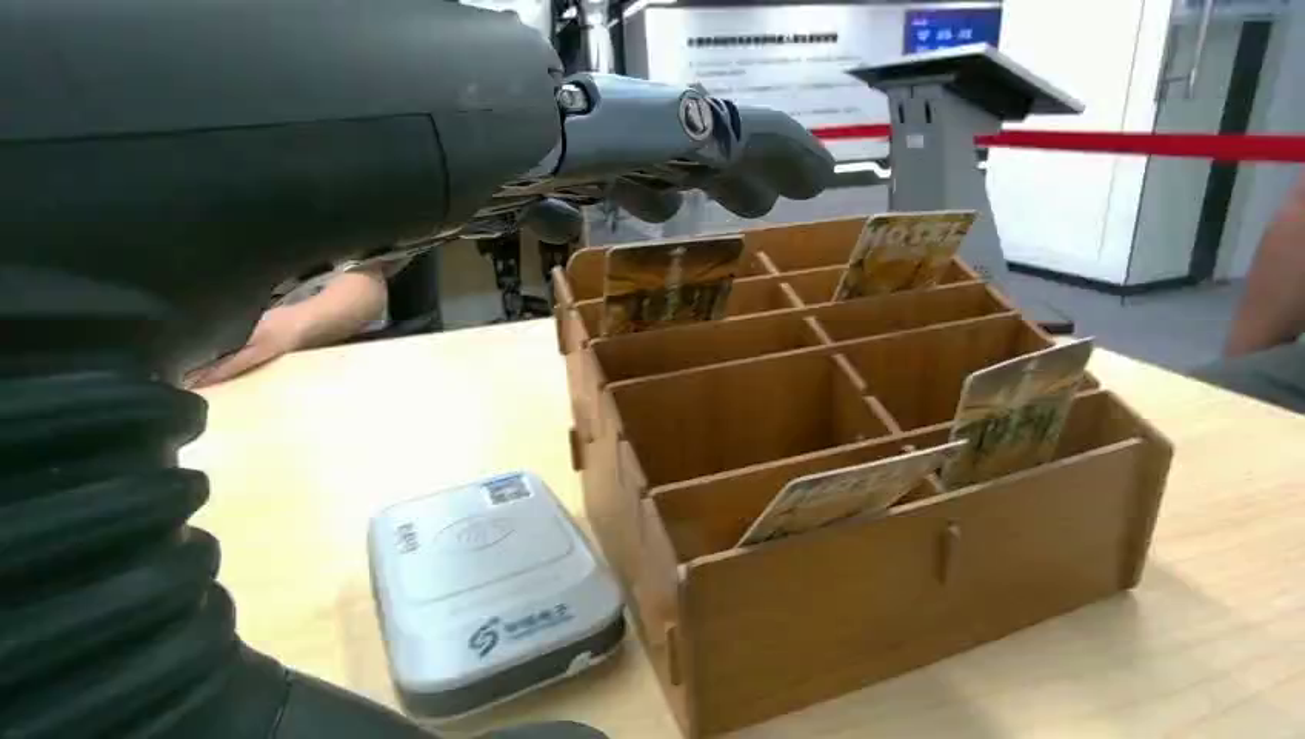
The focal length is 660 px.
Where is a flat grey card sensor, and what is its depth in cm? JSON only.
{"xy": [485, 595], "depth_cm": 24.8}
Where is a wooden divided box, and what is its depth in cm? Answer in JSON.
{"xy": [922, 541], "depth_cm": 21.9}
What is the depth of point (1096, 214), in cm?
253.0
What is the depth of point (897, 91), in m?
1.407
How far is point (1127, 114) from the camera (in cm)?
235.6
